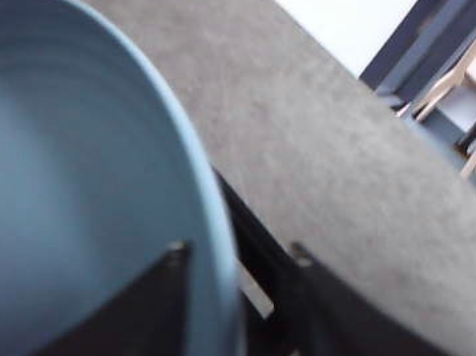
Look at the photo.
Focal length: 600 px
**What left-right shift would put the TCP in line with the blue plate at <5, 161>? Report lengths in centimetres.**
7.3 cm to the left.

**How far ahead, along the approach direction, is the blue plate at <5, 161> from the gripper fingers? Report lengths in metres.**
Approximately 0.060 m.

